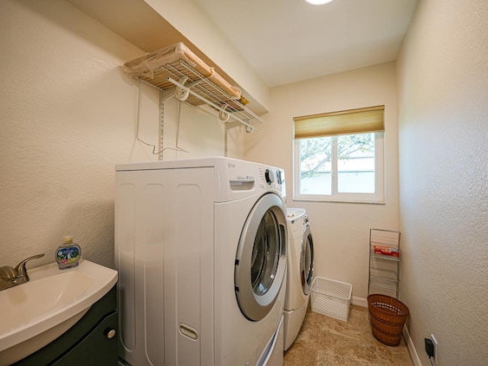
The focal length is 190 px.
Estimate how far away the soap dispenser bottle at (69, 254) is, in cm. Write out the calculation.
Opposite edges: (68, 236), (68, 268)
Real size ≈ 14.9 cm
Size in the image = 268 - 236 = 32 px
Distance = focal length × real size / size in the image = 190 × 14.9 / 32 = 88.5 cm
